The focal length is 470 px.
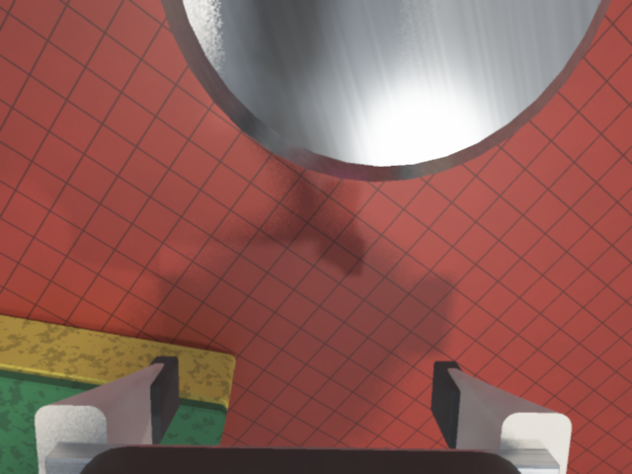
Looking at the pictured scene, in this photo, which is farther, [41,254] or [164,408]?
[41,254]

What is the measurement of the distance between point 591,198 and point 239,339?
16.9 centimetres

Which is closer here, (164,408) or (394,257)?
(164,408)

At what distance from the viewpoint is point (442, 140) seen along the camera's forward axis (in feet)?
0.26

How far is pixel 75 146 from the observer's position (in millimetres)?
185

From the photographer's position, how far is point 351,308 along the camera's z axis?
0.721 feet

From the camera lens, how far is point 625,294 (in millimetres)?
225

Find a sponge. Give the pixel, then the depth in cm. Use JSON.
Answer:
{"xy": [91, 362], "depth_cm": 19.6}

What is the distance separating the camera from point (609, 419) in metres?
0.25

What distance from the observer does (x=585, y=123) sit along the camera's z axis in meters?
0.19

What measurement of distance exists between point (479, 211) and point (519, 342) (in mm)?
74

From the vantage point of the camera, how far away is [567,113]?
190mm

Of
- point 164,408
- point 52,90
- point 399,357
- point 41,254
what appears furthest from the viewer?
point 399,357

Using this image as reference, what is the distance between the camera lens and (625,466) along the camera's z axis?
10.58 inches

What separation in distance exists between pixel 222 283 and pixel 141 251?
0.04m

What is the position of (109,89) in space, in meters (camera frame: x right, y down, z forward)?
(-0.078, -0.055, 0.178)

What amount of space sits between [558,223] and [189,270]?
16.4cm

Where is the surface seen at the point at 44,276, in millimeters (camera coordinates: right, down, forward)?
(-118, 17, 205)
